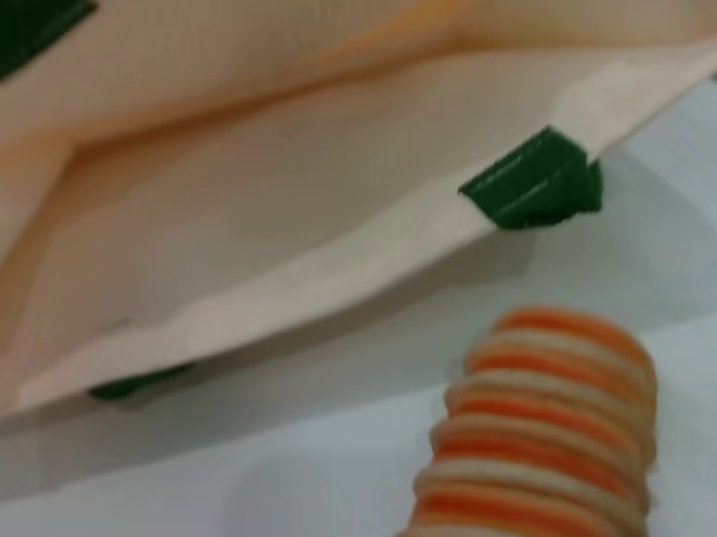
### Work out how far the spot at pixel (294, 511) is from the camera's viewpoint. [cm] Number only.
24.0

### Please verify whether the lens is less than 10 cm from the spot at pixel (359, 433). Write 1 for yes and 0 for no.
0

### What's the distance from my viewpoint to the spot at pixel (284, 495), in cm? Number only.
24.4

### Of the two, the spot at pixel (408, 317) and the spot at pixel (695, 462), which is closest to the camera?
spot at pixel (695, 462)

